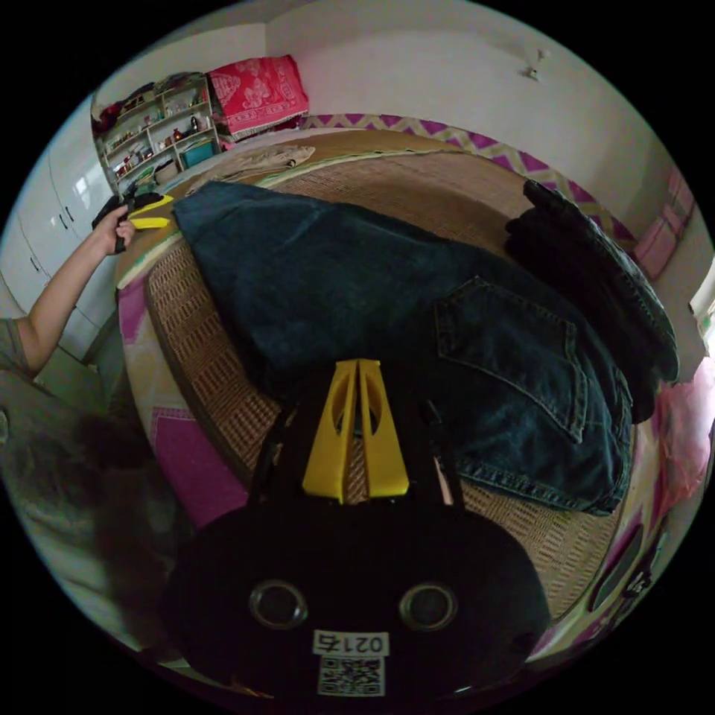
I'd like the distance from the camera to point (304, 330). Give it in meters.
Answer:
The distance from the camera to point (304, 330) is 0.195 meters.
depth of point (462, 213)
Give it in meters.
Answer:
The distance between the lens and point (462, 213) is 0.361 meters.
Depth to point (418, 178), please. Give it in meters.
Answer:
From the lens, point (418, 178) is about 0.455 meters away.
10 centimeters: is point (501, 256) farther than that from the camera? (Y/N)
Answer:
Y
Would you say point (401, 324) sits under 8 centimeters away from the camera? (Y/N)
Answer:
N
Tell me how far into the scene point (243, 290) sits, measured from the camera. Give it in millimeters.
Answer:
The camera sees point (243, 290) at a depth of 216 millimeters.
